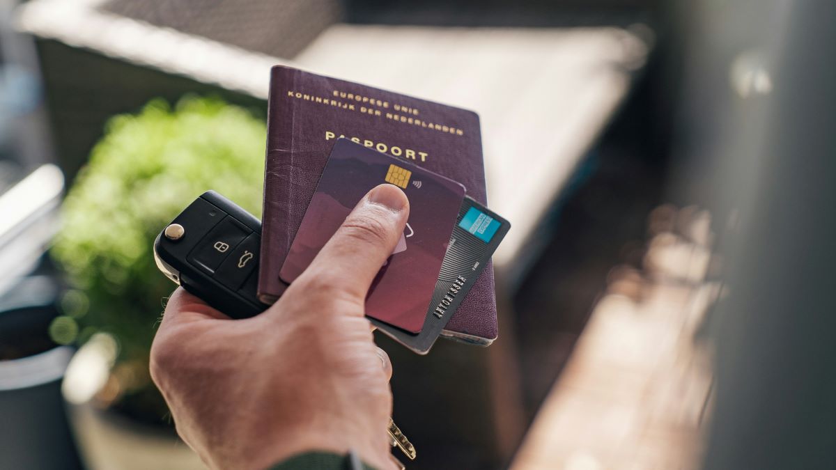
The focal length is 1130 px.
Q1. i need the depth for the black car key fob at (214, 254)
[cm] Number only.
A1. 46.6

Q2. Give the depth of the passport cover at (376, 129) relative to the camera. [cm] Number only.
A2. 48.3

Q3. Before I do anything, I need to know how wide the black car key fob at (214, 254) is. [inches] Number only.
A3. 1.7

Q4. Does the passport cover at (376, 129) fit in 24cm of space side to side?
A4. yes

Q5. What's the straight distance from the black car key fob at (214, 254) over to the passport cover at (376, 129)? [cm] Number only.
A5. 8.7

